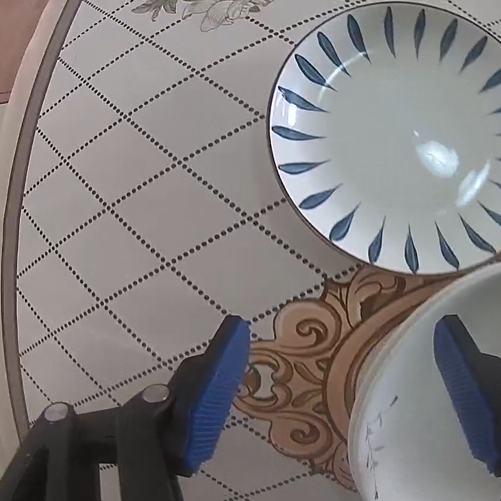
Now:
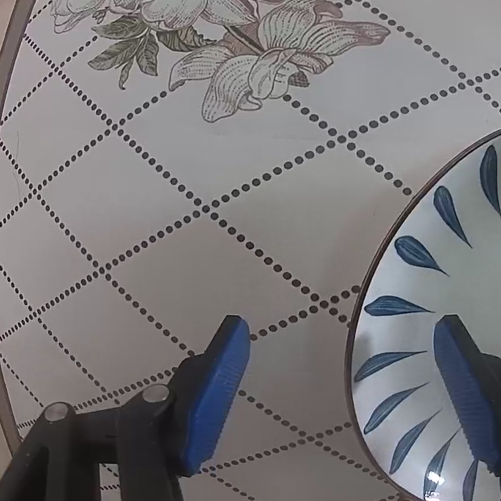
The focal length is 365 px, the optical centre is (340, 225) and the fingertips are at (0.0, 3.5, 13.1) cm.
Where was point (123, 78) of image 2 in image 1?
[154, 15]
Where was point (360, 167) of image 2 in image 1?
[285, 46]
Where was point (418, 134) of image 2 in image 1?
[319, 28]
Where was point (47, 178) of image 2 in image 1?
[95, 72]
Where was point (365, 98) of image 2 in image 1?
[289, 15]
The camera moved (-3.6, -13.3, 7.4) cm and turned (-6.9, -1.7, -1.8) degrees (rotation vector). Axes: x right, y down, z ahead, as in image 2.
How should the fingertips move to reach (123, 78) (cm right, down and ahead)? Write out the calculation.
Same point in image 1: (154, 15)
Lens distortion: too large to triangulate
Estimated depth ≈ 14.2 cm
Right of the camera ≈ -10.4 cm
Down from the camera ≈ -7.1 cm
Offset = (right, down, depth) - fingertips = (-10.4, -7.1, 14.2) - (0.0, 3.5, 13.1) = (-10.4, -10.6, 1.1) cm
Would the fingertips close on that exact spot? no
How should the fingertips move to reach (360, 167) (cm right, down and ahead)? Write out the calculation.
Same point in image 1: (285, 46)
Lens distortion: too large to triangulate
Estimated depth ≈ 14.6 cm
Right of the camera = (x - centre x) · depth / focal length = (360 - 340) · 14.6 / 365 = 0.8 cm
Down from the camera = (y - centre y) · depth / focal length = (167 - 225) · 14.6 / 365 = -2.3 cm
Offset = (right, down, depth) - fingertips = (0.8, -2.3, 14.6) - (0.0, 3.5, 13.1) = (0.8, -5.8, 1.5) cm
Would the fingertips close on that exact spot? no
